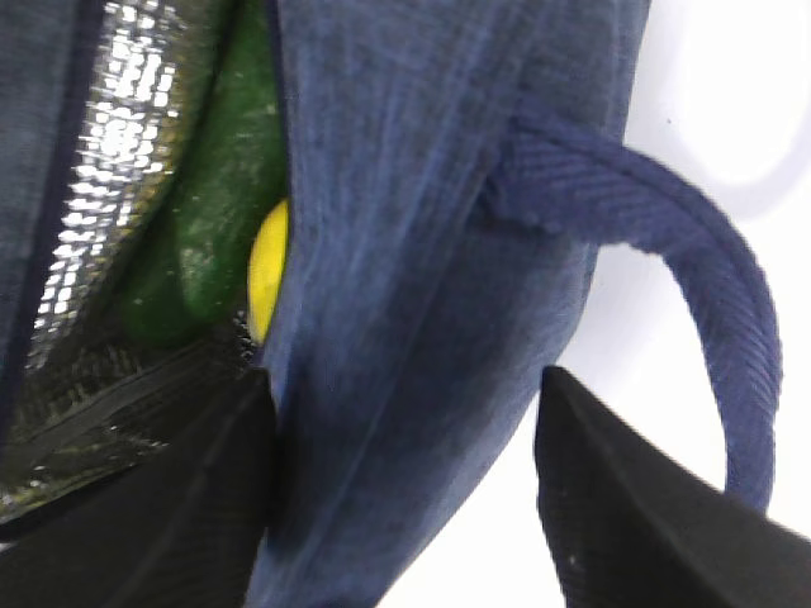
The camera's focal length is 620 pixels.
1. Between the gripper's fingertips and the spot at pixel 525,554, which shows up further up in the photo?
the gripper's fingertips
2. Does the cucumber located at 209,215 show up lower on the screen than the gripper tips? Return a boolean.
false
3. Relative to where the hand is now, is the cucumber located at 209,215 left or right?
left
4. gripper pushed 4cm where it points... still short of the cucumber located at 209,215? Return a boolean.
true
